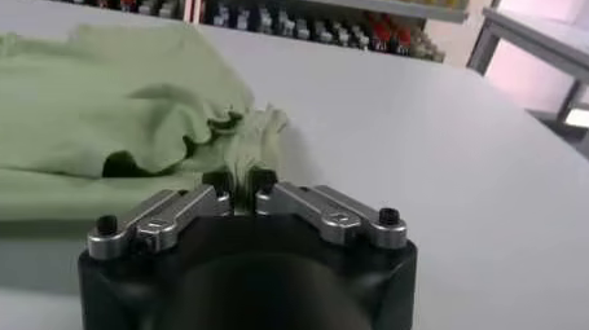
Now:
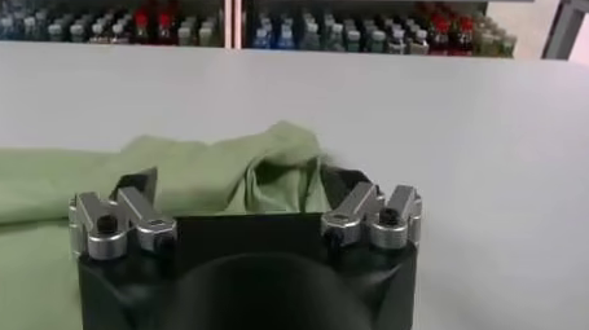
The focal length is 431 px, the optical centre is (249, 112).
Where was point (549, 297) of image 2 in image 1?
[398, 207]
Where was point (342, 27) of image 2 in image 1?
[294, 25]
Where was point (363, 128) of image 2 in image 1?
[291, 94]
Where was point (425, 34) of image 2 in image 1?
[367, 40]
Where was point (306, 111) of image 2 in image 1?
[246, 77]
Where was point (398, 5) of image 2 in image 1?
[346, 11]
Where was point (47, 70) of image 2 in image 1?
[19, 18]
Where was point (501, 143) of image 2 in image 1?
[395, 115]
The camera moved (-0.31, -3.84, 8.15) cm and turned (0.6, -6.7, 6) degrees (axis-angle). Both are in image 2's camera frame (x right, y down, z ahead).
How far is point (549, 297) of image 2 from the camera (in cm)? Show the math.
Same point in image 1: (398, 207)
Lens distortion: small
Corrected for the turn = (398, 207) rotated by (-0.6, 6.7, -6) degrees = (468, 197)
Parallax in y = 197 - 297 = -100 px
Pixels from centre = 197 - 112 = 85 px
Depth = (focal length × move down - pixels from centre × move ahead) / parallax = (431 × (-3.84) - 85 × 8.15) / (-100) = (-1655.04 - 692.75) / (-100) = -2347.79 / (-100) = 23.5 cm
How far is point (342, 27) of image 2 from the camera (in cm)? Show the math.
Same point in image 1: (294, 25)
Lens distortion: small
Corrected for the turn = (294, 25) rotated by (-0.6, 6.7, -6) degrees = (336, 21)
Parallax in x = 336 - 342 = -6 px, too small to triangulate
Depth by eye ≈ 138.4 cm
